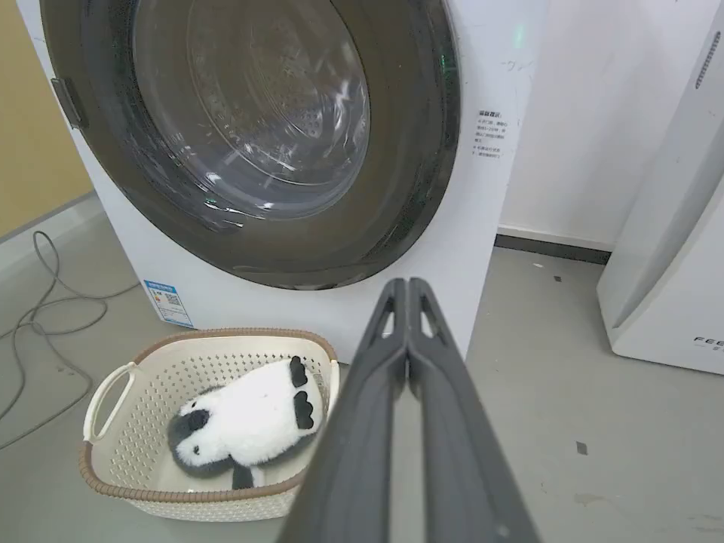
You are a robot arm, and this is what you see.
Prompt: How far off is point (x=685, y=391) from whoever took this picture (cm)? Just the number.
Response: 63.5

Prompt: Estimate the distance between the camera and point (x=542, y=469). Report lengths in cm. Just the number.
Response: 55.4

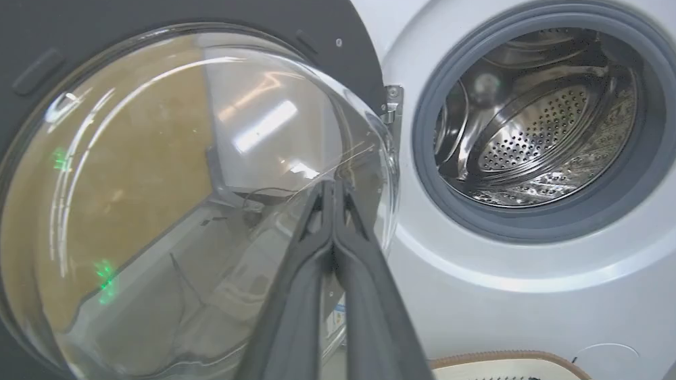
Prompt: How far off is point (x=438, y=226) from whoever took this picture (cm)? Just the number.
Response: 52.1

Prompt: Estimate the distance between the camera and point (x=167, y=69). Report lengths in cm. Just the number.
Response: 19.7

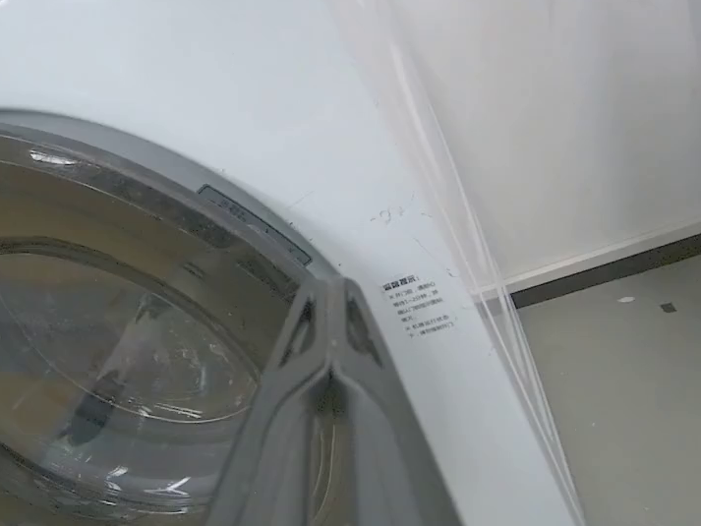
Prompt: How far off is point (x=604, y=281) from whoever took this picture (cm)? Just the number.
Response: 88.0

Prompt: Estimate the distance between the camera and point (x=598, y=16). Report lengths in cm. Just the number.
Response: 64.4

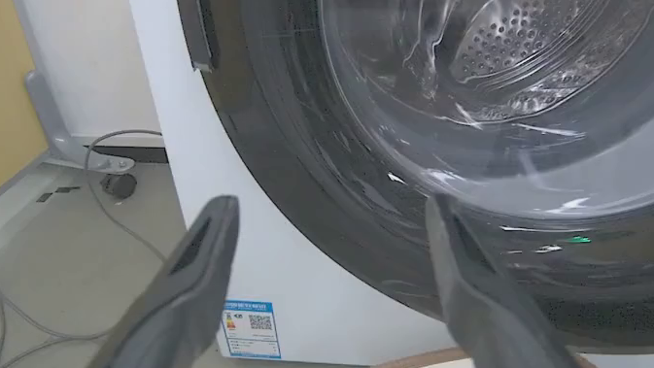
Prompt: How far off is point (x=647, y=170) from whoever took this picture (cm)? Just the number.
Response: 41.0

Prompt: Estimate the distance between the camera and point (x=6, y=216). Report lengths in cm. Just the number.
Response: 97.5

